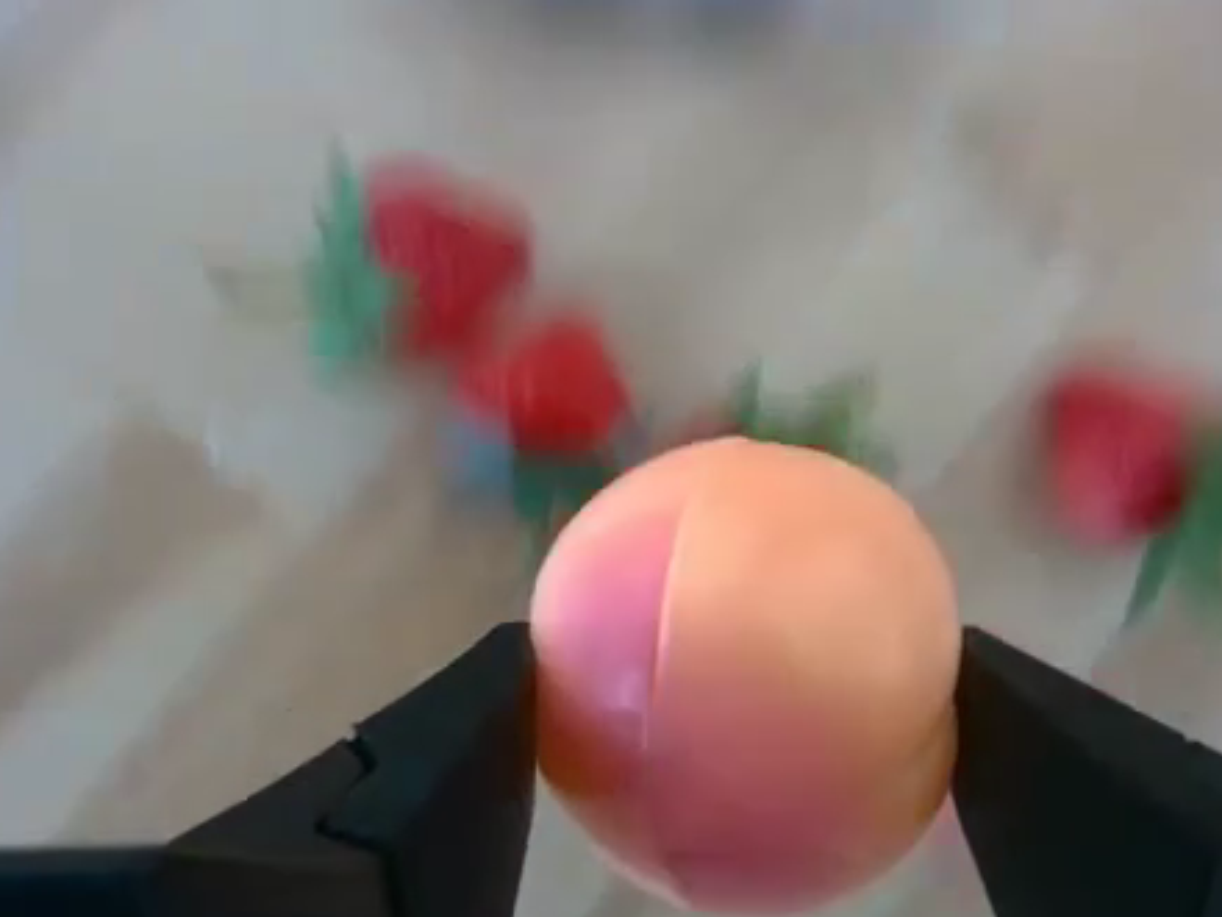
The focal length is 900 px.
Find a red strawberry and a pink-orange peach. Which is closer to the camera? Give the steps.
Red strawberry: pixel (445, 234), depth ~ 16.7 cm
Pink-orange peach: pixel (742, 607), depth ~ 9.6 cm
Compare the depths: 9.6 < 16.7
Closer: pink-orange peach
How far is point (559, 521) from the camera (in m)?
0.172
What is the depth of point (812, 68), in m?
0.184
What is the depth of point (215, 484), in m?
0.179
